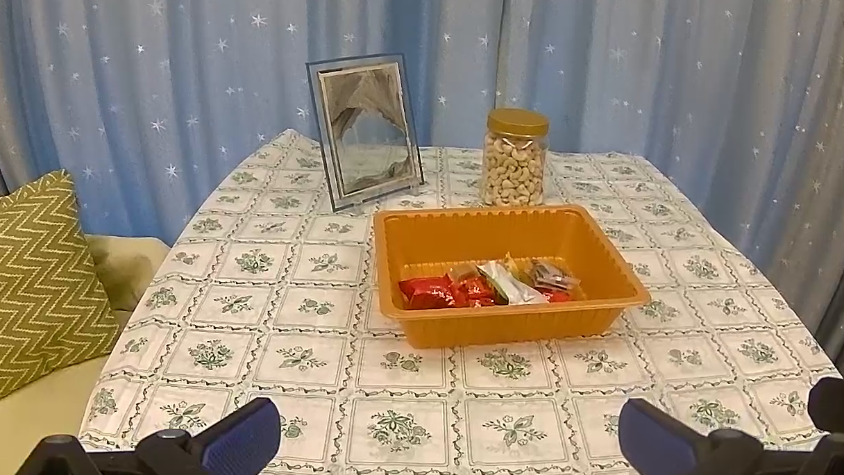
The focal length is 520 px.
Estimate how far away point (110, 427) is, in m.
0.392
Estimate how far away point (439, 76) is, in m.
0.939
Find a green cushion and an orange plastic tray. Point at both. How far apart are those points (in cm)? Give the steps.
Green cushion: pixel (26, 296), depth ≈ 77.3 cm
Orange plastic tray: pixel (415, 243), depth ≈ 63.5 cm
Gap in the image plane ≈ 80.1 cm
Depth gap = 77.3 - 63.5 = 13.8 cm
Distance = sqrt(gap in the image plane^2 + depth gap^2) = sqrt(80.1^2 + 13.8^2) = 81.3 cm
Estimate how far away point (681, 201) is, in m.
0.838
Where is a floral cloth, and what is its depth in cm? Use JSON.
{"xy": [403, 444], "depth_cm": 41.7}
